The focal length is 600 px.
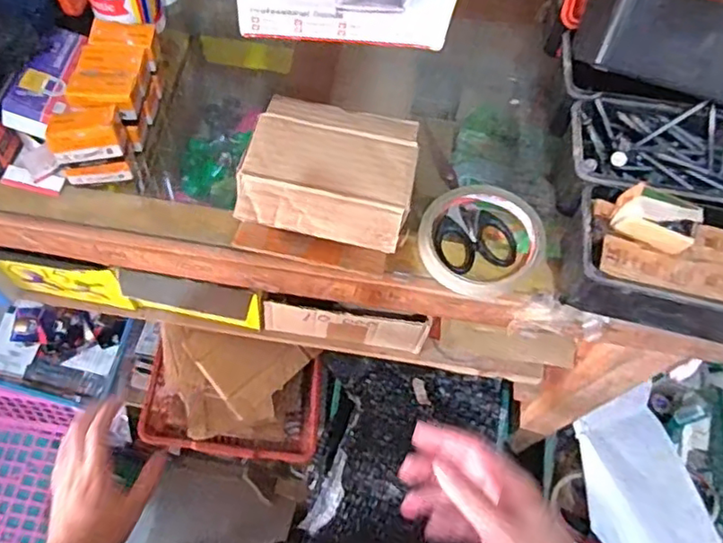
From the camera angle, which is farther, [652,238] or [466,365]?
[466,365]

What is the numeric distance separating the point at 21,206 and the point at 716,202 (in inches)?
20.47

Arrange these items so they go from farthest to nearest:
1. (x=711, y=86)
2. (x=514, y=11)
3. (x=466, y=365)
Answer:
(x=466, y=365), (x=514, y=11), (x=711, y=86)

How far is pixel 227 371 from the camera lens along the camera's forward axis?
0.764 m

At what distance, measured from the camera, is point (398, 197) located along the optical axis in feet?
1.382

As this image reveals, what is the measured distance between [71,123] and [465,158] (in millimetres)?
466

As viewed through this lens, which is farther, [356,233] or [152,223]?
[152,223]

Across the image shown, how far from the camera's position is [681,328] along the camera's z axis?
462 mm

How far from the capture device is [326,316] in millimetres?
660

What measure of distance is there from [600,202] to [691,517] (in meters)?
0.495

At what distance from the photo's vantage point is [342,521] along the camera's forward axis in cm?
72.6

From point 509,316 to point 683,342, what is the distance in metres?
0.127

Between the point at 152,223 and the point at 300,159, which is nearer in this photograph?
the point at 300,159

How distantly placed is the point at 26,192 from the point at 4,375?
55.9 cm

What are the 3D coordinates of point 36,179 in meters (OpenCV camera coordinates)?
(-0.264, -0.074, 0.452)

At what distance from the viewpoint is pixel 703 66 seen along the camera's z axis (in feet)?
1.498

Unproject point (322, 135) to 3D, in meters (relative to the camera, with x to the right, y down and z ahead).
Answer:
(-0.030, -0.101, 0.435)

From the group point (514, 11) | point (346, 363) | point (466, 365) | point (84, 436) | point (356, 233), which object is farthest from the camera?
point (346, 363)

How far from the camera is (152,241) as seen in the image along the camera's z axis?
46.2 cm

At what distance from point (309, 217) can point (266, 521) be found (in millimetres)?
1115

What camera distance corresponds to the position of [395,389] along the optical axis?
782 millimetres

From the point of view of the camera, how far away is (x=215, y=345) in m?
0.756

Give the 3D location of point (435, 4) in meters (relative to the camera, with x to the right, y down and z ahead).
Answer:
(0.031, -0.115, 0.256)
